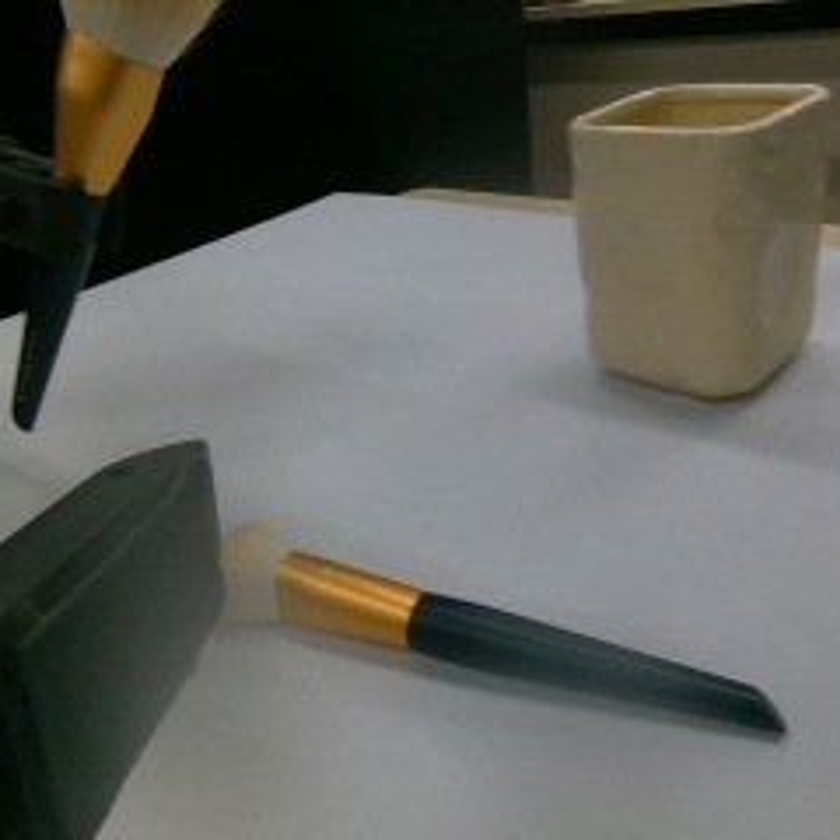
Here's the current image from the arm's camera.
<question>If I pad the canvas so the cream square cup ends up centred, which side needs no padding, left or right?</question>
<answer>left</answer>
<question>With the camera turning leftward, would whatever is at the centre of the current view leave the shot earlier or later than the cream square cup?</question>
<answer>later</answer>
